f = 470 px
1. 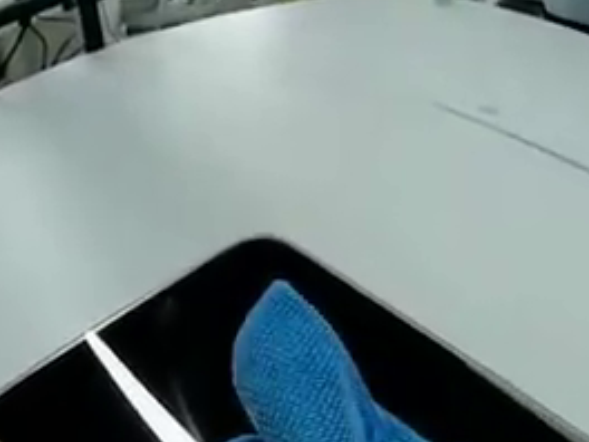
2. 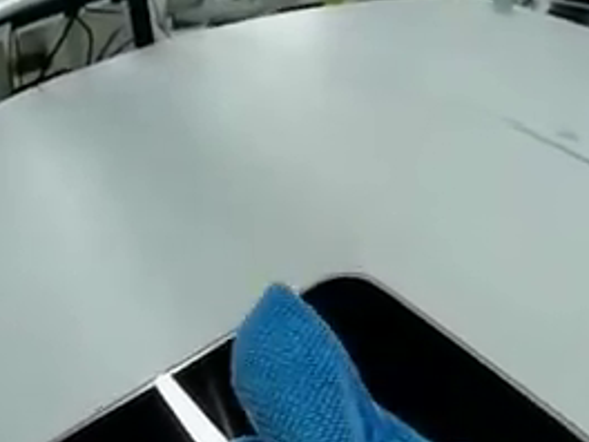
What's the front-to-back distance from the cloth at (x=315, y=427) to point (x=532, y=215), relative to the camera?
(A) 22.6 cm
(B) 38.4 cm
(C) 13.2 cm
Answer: (C)
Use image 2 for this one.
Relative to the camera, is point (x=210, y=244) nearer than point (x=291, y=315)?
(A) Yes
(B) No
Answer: (B)
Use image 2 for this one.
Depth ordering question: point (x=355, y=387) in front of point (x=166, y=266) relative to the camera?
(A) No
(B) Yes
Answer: (B)
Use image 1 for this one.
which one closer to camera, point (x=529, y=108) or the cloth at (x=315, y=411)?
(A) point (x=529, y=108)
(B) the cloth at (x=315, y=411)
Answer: (B)
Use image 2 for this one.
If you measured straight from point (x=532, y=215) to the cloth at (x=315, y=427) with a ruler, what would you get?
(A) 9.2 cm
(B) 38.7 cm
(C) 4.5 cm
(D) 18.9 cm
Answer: (D)
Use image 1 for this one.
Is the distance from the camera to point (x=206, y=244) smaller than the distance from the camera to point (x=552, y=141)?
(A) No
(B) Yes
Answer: (B)
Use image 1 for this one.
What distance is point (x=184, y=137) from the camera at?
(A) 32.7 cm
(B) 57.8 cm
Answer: (A)
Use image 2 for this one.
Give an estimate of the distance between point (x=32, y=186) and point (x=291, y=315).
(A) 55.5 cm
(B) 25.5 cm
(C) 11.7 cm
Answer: (B)
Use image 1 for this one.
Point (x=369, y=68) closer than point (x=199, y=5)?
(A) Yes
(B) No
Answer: (A)
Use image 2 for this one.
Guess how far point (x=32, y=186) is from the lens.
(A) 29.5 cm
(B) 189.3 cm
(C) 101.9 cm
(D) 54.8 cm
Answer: (A)
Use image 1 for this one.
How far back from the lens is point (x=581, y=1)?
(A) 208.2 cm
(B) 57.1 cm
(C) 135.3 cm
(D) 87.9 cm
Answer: (C)
